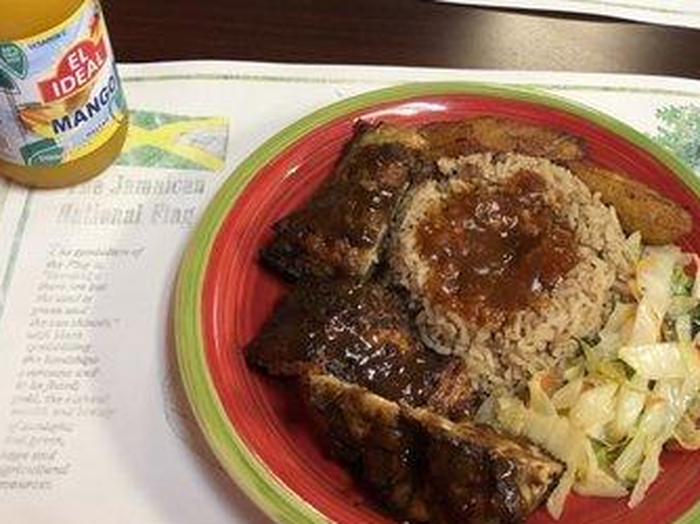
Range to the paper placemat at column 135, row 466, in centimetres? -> 58.0
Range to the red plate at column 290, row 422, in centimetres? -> 58.7
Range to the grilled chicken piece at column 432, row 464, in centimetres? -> 54.9
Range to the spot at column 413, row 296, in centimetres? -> 62.1
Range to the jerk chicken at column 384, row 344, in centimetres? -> 59.3
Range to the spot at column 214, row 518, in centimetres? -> 56.7
